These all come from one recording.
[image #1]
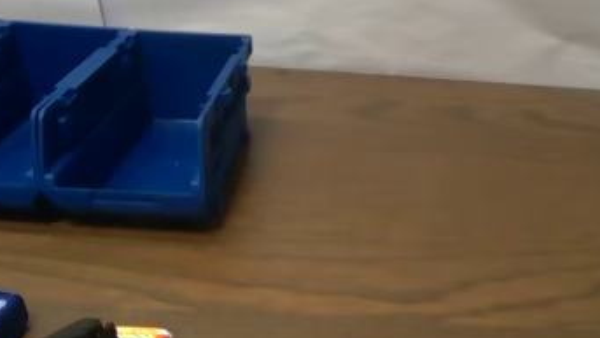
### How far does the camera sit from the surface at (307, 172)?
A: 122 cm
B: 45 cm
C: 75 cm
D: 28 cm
B: 45 cm

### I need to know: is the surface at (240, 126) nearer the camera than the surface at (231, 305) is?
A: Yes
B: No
B: No

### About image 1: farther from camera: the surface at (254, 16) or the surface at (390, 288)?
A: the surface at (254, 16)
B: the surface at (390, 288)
A: the surface at (254, 16)

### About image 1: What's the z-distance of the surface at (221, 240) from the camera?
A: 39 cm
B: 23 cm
A: 39 cm

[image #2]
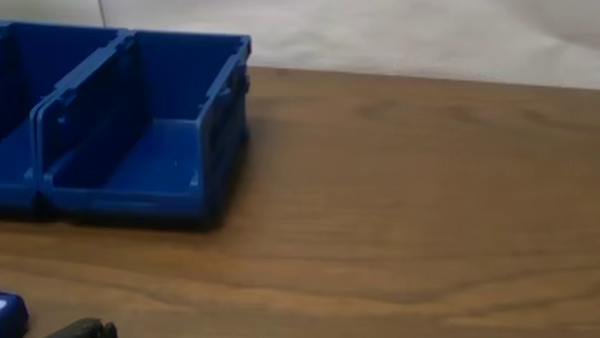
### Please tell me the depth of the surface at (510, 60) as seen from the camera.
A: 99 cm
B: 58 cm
B: 58 cm

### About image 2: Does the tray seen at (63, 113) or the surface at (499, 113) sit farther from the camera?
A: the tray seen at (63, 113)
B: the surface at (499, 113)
B: the surface at (499, 113)

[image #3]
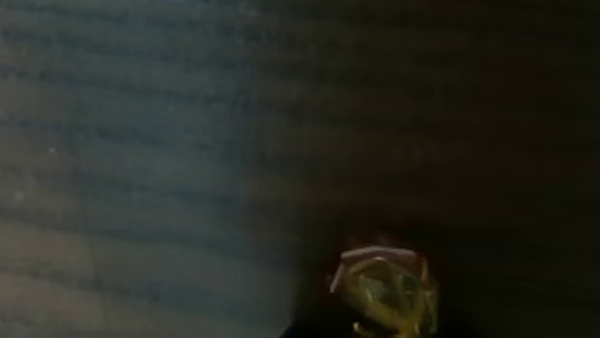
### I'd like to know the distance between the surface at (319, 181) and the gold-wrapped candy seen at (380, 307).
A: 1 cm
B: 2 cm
B: 2 cm

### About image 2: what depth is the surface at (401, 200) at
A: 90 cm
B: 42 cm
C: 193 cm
B: 42 cm

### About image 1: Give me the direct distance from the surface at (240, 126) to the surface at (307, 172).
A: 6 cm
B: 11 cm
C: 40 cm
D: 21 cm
A: 6 cm

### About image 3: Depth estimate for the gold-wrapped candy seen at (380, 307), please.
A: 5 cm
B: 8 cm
B: 8 cm

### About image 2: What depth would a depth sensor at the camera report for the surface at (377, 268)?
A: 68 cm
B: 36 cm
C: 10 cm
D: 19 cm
B: 36 cm

